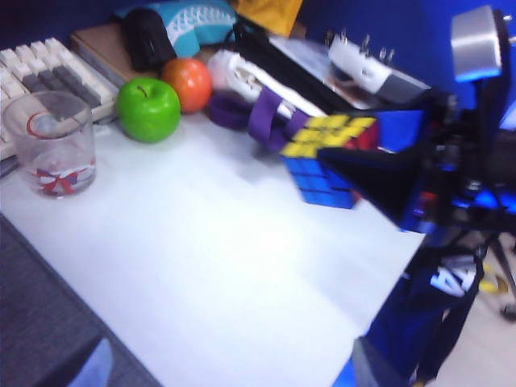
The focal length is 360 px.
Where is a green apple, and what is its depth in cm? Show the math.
Position in the image: (147, 101)
Endpoints: (148, 77), (148, 142)
Span in pixels = 142 − 77 = 65 px
Actual span ≈ 8.3 cm
Distance = focal length × actual span / span in pixels = 360 × 8.3 / 65 = 46.0 cm
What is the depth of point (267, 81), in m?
0.521
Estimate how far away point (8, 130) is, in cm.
35.1
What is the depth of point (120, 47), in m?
0.579
